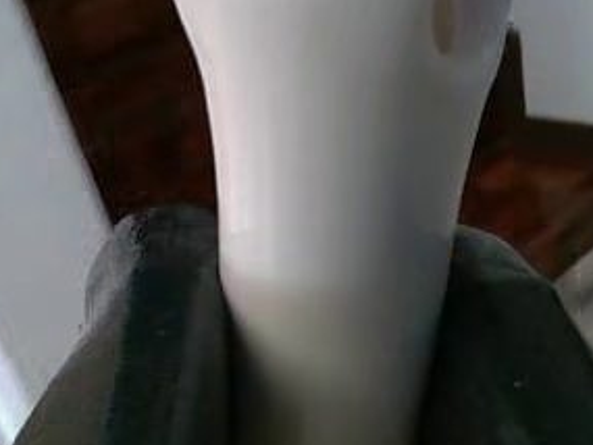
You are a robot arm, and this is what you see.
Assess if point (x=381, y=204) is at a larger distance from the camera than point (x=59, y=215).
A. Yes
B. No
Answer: B
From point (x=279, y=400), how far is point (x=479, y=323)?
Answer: 0.018m
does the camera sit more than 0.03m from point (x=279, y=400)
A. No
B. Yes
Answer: B
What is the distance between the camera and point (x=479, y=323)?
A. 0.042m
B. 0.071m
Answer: B
